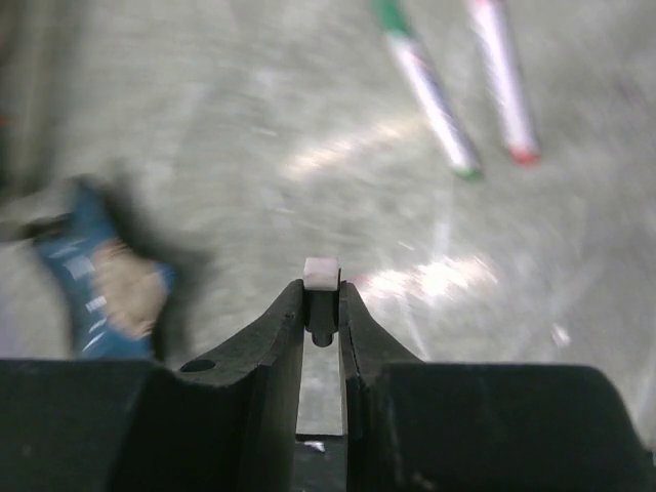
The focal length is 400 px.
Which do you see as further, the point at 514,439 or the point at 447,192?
the point at 447,192

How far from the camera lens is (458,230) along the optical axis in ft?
0.846

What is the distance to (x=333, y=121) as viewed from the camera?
281mm

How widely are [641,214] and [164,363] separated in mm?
400

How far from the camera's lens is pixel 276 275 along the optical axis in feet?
1.089

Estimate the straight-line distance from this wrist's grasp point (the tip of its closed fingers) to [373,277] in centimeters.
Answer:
14.7

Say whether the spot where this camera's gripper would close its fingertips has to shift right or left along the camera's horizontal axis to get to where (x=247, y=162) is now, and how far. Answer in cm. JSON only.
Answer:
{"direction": "left", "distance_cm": 6.5}

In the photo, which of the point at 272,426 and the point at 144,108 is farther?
the point at 144,108

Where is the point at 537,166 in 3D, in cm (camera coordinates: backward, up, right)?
(-23.0, 4.4, 11.6)

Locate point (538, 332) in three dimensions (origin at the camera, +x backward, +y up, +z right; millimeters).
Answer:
(-249, -55, 126)

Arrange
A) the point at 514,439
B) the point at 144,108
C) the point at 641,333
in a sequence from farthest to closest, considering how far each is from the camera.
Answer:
the point at 144,108, the point at 641,333, the point at 514,439

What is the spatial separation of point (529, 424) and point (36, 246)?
1.663 feet

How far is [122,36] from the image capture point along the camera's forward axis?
1.164 feet

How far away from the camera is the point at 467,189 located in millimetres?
250

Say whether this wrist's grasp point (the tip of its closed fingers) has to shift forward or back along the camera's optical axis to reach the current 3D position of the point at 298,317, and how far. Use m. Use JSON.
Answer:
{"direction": "back", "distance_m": 0.034}

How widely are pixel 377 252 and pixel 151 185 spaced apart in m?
0.231

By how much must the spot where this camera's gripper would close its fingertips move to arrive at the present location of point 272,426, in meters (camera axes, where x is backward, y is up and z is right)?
(0.078, -0.014, -0.006)

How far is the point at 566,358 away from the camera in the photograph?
24.5 cm

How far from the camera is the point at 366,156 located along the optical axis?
0.276 m

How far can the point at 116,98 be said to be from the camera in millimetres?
375

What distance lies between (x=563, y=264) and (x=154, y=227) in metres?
0.346

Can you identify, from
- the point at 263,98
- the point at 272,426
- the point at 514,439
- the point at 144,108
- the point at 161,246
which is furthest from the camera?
the point at 161,246

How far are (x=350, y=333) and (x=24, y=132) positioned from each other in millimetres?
447

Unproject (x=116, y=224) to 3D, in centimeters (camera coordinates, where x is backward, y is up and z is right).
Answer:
(-36.4, 1.7, -20.0)

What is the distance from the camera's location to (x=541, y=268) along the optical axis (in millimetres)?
240

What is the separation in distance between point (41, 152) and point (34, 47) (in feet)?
0.362
